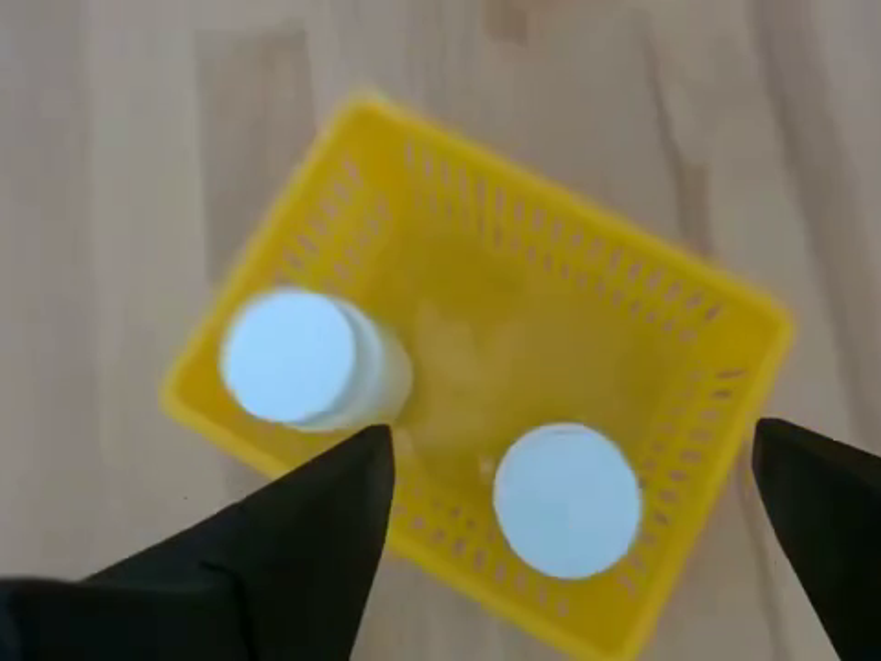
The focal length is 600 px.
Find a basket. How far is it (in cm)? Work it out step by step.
Location: (694, 302)
Edges: (244, 252), (715, 500)
Apparent size = √((715 − 244)² + (500 − 252)²) = 532 px
Physical size ≈ 15.3 cm
Depth = focal length × physical size ÷ apparent size = 600 × 15.3 ÷ 532 = 17.3 cm
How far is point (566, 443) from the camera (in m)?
0.143
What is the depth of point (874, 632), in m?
0.076
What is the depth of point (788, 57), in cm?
23.8
